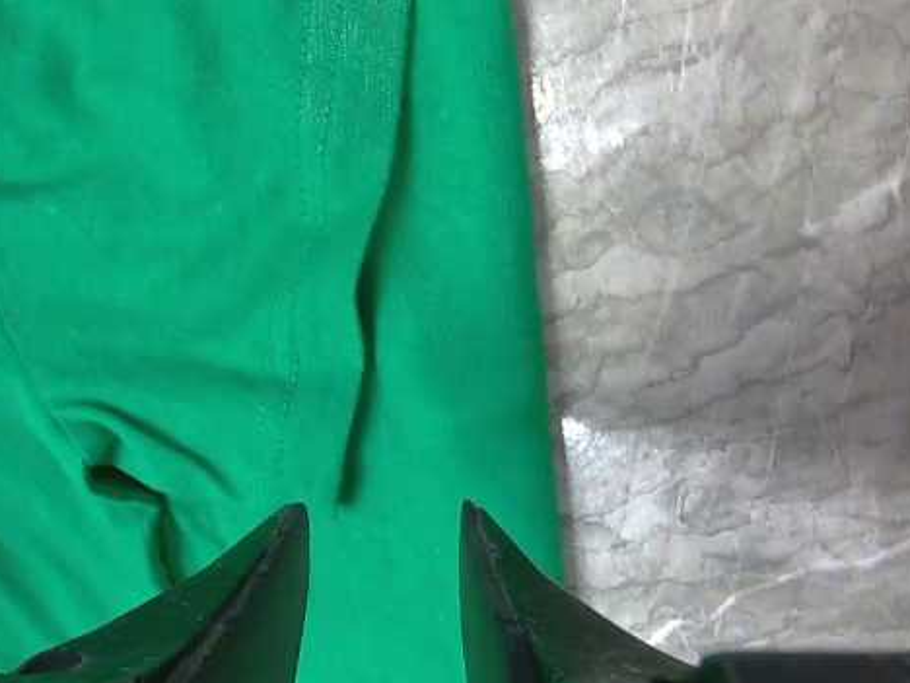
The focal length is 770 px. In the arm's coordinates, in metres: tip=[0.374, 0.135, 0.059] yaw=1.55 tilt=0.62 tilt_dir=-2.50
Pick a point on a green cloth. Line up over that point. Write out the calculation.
Green cloth: at (166, 240)
Where the gripper would land: (458, 445)
Gap right in the picture ~ -0.074 m
Gap up in the picture ~ 0.045 m
Picture right, in the arm's axes = (cos(yaw), sin(yaw)) = (cos(1.55), sin(1.55)) = (0.021, 1.000)
Picture up, in the arm's axes = (-sin(yaw), cos(yaw)) = (-1.000, 0.021)
Move = gap right * picture right + gap up * picture up = -0.074 * (0.021, 1.000) + 0.045 * (-1.000, 0.021) = (-0.047, -0.073) m
Target = tip + move = (0.374, 0.135) + (-0.047, -0.073) = (0.327, 0.062) m
Length of the move = sqrt((-0.047)**2 + (-0.073)**2) = 0.087 m
Lined up to begin with (within 0.02 m)? 0.087 >= 0.02, so no
